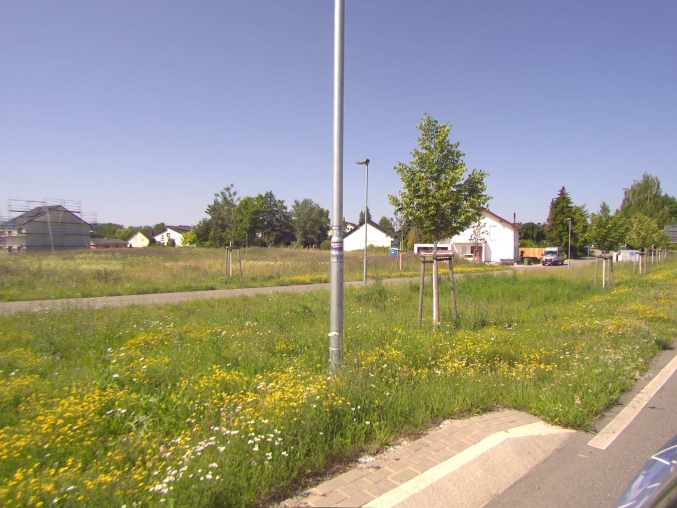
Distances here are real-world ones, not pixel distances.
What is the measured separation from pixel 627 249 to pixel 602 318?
226 feet

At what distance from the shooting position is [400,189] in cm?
938

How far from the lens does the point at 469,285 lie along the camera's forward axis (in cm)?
1904

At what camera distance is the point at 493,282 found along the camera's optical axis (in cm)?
2100

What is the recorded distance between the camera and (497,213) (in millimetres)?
64075

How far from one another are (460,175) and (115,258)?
163 ft

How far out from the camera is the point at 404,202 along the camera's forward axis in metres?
8.97

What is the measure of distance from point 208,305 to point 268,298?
2150 mm

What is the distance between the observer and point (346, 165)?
432 cm

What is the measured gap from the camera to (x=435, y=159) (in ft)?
30.9

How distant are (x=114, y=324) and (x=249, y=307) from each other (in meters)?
3.26

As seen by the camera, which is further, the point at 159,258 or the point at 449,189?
the point at 159,258

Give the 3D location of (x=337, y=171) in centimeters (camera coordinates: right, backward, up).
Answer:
(-1, -429, 82)

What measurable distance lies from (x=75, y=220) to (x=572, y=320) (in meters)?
87.1

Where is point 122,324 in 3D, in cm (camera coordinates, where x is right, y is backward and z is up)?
(-451, -867, -141)

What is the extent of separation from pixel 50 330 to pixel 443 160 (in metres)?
7.95

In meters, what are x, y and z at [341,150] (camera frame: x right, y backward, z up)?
(0.03, -4.27, 1.01)

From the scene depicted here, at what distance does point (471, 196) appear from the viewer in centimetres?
853

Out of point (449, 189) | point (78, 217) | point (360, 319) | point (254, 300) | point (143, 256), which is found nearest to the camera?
point (449, 189)

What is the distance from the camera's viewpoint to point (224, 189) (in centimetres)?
2033

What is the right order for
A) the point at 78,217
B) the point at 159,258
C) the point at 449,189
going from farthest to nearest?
the point at 78,217, the point at 159,258, the point at 449,189

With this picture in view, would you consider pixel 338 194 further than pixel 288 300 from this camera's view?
No

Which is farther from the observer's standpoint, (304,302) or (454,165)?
(304,302)
